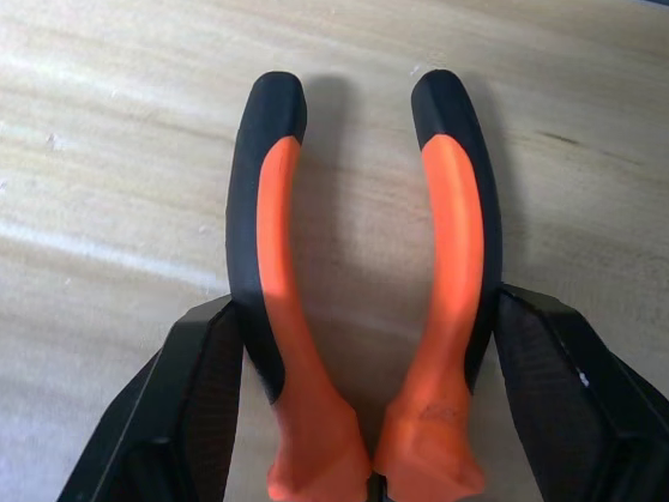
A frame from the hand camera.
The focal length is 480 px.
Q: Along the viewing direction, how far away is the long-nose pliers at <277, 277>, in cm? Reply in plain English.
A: The depth is 9.0 cm.
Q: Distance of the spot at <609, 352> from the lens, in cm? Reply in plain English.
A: About 7.0 cm.
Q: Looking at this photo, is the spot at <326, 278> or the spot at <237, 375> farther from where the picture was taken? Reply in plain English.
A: The spot at <326, 278> is the farther one.
